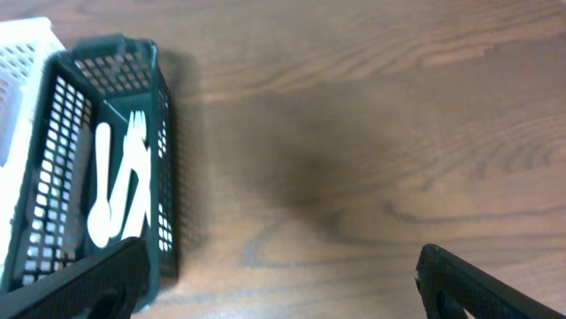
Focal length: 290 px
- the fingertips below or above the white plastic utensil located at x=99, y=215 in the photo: below
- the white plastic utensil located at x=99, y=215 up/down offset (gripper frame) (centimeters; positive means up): -12.5
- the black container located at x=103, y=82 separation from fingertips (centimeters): 38.9
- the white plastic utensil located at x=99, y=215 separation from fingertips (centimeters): 31.5
